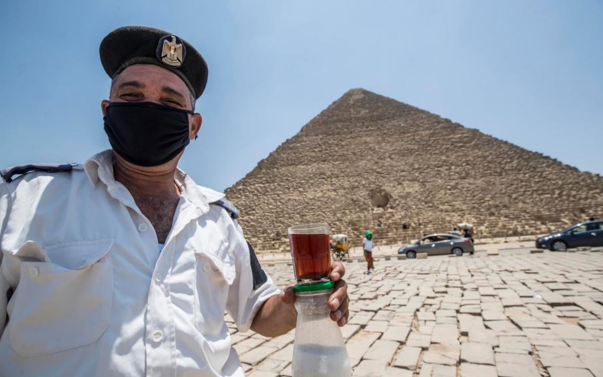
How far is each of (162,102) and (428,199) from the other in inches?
1740

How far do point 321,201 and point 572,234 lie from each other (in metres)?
34.2

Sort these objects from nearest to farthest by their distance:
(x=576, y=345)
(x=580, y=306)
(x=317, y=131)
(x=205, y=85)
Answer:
(x=205, y=85)
(x=576, y=345)
(x=580, y=306)
(x=317, y=131)

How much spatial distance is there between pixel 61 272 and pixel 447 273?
29.6ft

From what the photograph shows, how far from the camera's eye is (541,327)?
3.73 metres

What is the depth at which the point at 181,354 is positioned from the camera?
1.15m

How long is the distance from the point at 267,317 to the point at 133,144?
1007mm

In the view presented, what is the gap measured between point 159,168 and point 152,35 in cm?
63

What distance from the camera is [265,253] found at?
36.9m

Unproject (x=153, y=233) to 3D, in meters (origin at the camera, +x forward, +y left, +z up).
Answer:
(1.32, 0.57, -0.17)

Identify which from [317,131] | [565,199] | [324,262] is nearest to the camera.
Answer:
[324,262]

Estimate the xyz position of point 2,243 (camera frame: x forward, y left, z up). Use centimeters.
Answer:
(108, 95, -17)

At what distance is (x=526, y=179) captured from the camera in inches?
1697

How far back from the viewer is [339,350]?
3.25 ft

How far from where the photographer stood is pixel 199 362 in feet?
3.88

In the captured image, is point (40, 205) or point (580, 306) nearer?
point (40, 205)

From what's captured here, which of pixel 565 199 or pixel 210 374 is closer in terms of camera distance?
pixel 210 374

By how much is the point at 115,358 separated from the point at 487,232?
38.9 m

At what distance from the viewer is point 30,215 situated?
3.78ft

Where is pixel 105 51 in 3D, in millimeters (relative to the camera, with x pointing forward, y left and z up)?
(1613, 935, 652)

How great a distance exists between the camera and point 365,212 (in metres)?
42.7

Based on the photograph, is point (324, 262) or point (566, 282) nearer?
point (324, 262)

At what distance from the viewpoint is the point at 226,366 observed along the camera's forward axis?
1371 mm
